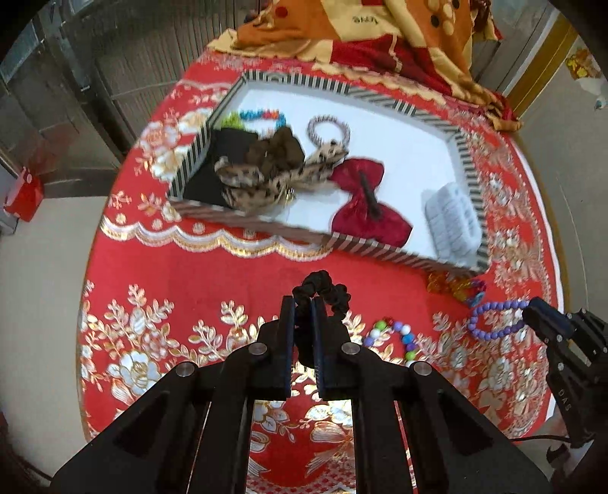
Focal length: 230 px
how far away is the spot at column 341, row 188 from the camera in this shot
Reply in plain English.
Roughly 9.3 in from the viewpoint.

how far away is the spot at column 498, row 268 from the camera in this shot
Reply in plain English.
Roughly 9.2 in from the viewpoint.

how far away is the spot at column 322, row 222 from the camera in this shot
Reply in plain English.
Roughly 8.9 in from the viewpoint.

how far away is the spot at column 139, row 360 from the camera in this shot
Reply in plain English.
Roughly 6.6 in from the viewpoint.

how far away is the spot at column 162, row 252 from the camera in this shot
Reply in plain English.
Roughly 8.0 in from the viewpoint.

how far away is the spot at column 128, row 393 from the camera in this shot
Reply in plain English.
Roughly 6.0 in from the viewpoint.

Length of the straight line joining the spot at column 498, row 268 and the spot at column 341, row 188? Reply in plain English.
It's about 9.6 in.

Compute the depth of the spot at column 110, row 237 in camera coordinates. Reply in plain English.
Roughly 7.6 in from the viewpoint.

